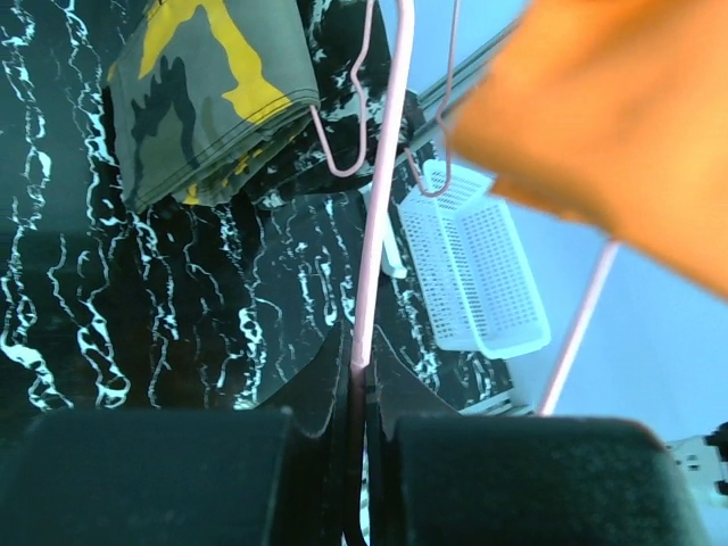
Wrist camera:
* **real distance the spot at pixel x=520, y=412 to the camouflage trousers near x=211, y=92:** 79.4 centimetres.
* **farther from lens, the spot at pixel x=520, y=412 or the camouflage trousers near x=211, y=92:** The spot at pixel x=520, y=412.
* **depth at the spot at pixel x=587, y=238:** 82.7 centimetres.
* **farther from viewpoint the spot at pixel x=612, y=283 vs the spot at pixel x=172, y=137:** The spot at pixel x=612, y=283.
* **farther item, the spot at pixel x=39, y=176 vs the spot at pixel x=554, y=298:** The spot at pixel x=554, y=298.
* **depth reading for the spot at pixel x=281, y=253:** 59.8 centimetres.
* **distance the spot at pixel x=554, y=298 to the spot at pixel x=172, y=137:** 74.0 centimetres.
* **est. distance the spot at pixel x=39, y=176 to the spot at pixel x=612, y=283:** 85.7 centimetres.
